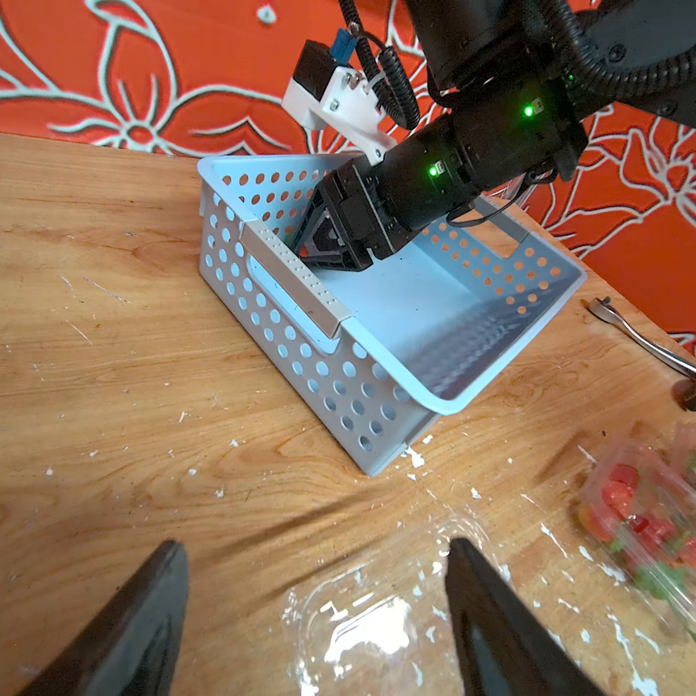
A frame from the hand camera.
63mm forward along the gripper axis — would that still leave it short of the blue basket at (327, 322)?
yes
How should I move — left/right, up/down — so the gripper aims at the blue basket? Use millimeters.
6mm right, then 3mm up
